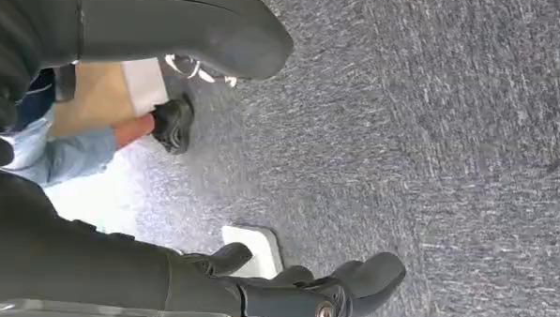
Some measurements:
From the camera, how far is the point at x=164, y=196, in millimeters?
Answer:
1776
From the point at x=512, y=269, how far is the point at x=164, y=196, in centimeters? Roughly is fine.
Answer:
145
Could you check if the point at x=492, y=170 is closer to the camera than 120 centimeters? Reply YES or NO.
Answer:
YES
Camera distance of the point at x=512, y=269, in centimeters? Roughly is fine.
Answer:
61
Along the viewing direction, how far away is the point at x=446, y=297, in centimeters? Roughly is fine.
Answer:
72
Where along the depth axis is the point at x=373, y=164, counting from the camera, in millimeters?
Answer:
804
